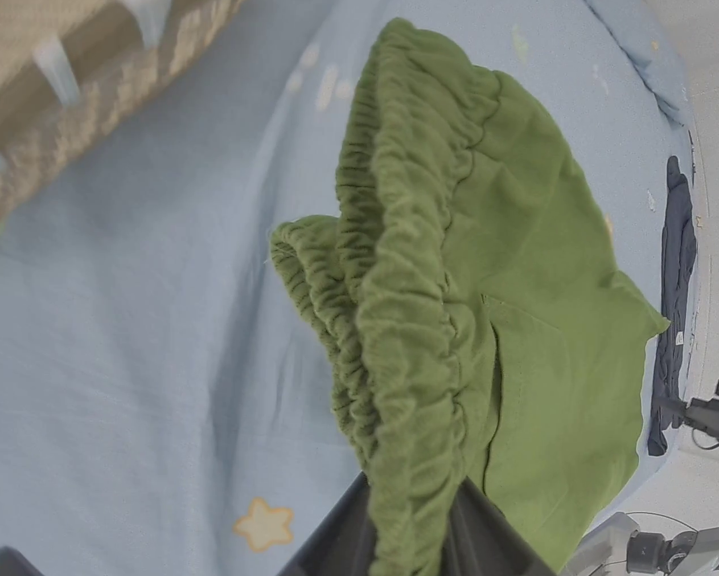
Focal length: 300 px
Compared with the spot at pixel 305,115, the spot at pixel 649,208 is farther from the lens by 20.0 cm.
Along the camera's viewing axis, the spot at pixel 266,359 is 14.0 cm out.
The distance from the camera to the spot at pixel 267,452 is 13.8 cm.
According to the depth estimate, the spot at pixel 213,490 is 12.7 cm from the camera.
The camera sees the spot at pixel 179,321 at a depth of 12.6 cm.
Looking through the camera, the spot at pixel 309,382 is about 14.7 cm away.
